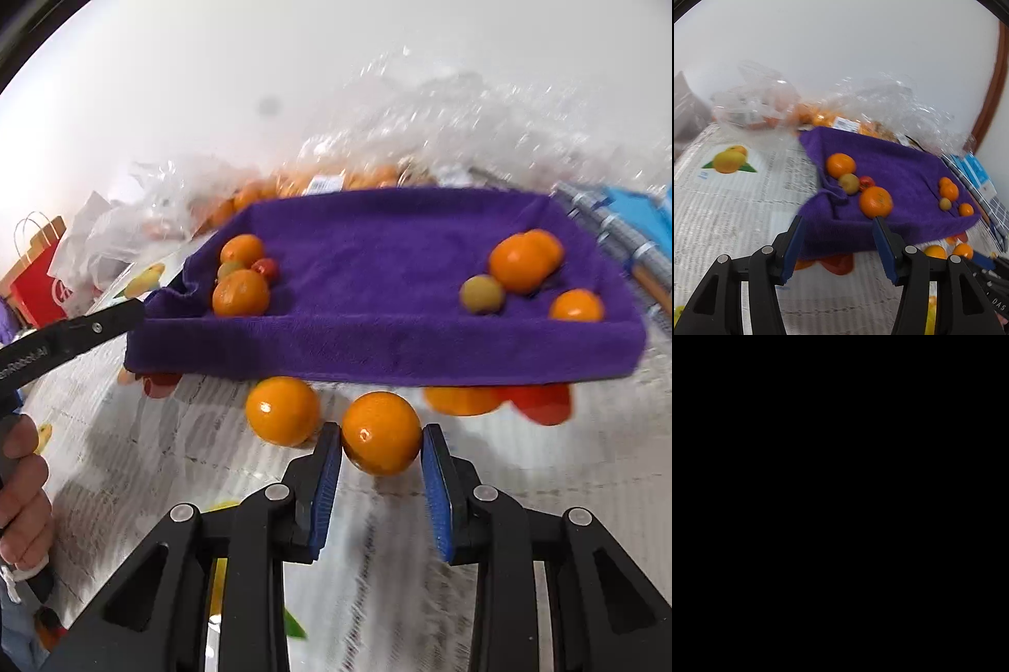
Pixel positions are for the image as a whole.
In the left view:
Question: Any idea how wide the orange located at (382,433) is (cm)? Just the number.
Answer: 2.9

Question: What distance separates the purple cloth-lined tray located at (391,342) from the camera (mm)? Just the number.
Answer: 150

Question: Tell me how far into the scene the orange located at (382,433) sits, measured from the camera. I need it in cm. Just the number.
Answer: 10.8

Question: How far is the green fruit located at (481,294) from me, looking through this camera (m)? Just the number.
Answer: 0.182

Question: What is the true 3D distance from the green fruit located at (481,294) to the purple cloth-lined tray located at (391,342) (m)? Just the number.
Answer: 0.070

